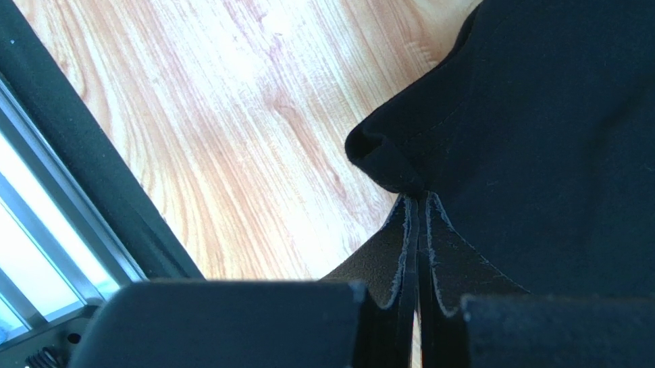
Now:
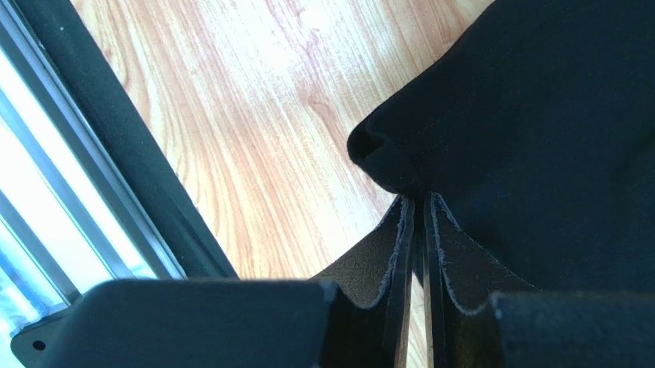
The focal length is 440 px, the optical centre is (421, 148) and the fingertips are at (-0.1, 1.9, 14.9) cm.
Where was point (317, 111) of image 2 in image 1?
[283, 114]
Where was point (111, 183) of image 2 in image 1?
[72, 198]
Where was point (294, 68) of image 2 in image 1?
[258, 73]
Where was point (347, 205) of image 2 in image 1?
[317, 207]
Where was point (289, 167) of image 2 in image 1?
[257, 172]
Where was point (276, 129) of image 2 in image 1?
[243, 135]
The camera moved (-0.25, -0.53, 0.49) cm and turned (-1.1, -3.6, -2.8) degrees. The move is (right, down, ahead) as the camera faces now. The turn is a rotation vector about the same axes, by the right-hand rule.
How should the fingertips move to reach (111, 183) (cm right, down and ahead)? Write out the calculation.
Same point in image 1: (72, 198)
Lens distortion: small
Corrected for the turn = (72, 198) rotated by (1.1, 3.6, 2.8) degrees = (114, 172)
Shift in y = 172 - 183 = -11 px
Pixels from centre = 172 - 148 = 24 px
Depth = (focal length × move down - pixels from centre × move ahead) / shift = (440 × (-0.53) - 24 × 0.49) / (-11) = (-233.2 - 11.76) / (-11) = -244.96 / (-11) = 22.3 cm
Right of the camera ≈ -15.9 cm
Down from the camera ≈ 1.8 cm
From the fingertips = (right, down, depth) - fingertips = (-15.9, 1.8, 22.3) - (-0.1, 1.9, 14.9) = (-15.8, -0.1, 7.4) cm
Would the fingertips close on that exact spot? no
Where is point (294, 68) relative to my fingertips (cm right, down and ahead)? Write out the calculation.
Same point in image 1: (258, 73)
Lens distortion: small
Corrected for the turn = (258, 73) rotated by (1.1, 3.6, 2.8) degrees = (292, 59)
Shift in y = 59 - 68 = -9 px, too small to triangulate
Depth by eye ≈ 19.9 cm
Right of the camera = (x - centre x) × depth / focal length = (294 - 421) × 19.9 / 440 = -5.7 cm
Down from the camera = (y - centre y) × depth / focal length = (68 - 148) × 19.9 / 440 = -3.6 cm
From the fingertips = (right, down, depth) - fingertips = (-5.7, -3.6, 19.9) - (-0.1, 1.9, 14.9) = (-5.6, -5.5, 5.0) cm
Would the fingertips close on that exact spot? no
